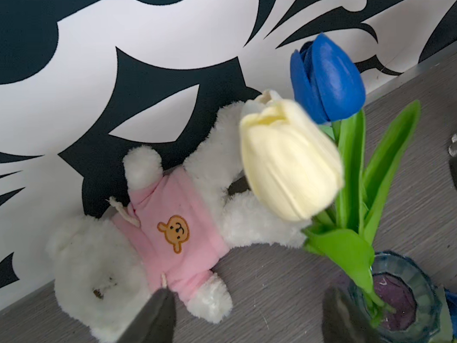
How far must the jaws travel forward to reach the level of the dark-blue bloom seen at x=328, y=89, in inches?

approximately 2.5 inches

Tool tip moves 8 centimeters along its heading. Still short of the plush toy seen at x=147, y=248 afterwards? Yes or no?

yes

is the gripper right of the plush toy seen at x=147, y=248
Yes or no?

yes

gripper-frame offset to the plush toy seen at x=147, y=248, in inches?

4.3 inches left, 6.5 inches down and 7.2 inches forward

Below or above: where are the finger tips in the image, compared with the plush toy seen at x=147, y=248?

below

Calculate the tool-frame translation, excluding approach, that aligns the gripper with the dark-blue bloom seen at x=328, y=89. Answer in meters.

0.038 meters right and 0.048 meters up

